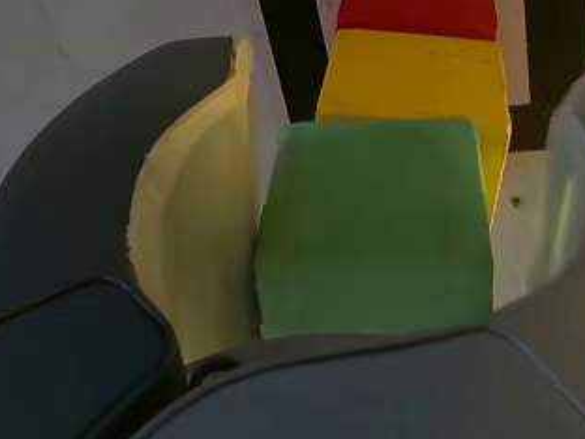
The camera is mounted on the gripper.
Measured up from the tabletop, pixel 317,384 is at 0.174 m.
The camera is 0.212 m above the tabletop.
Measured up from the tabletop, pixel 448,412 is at 0.175 m.
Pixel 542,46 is 0.000 m above the tabletop.
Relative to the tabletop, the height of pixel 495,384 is 0.172 m.
